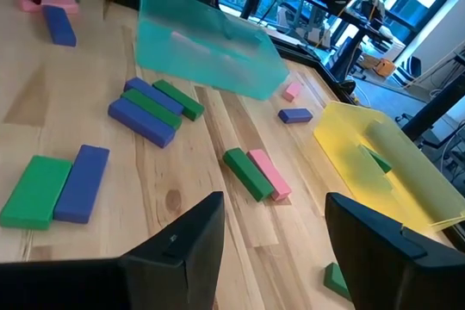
Question: In the real world, how long is the green block @ (27,211), in inches?
Answer: Approx. 2.4 inches

Question: depth of the green block @ (27,211)
I need it in inches.
Answer: Approx. 8.0 inches

Question: What is the depth value of the small pink plastic bar block @ (257,155), in inches?
Answer: Approx. 14.8 inches

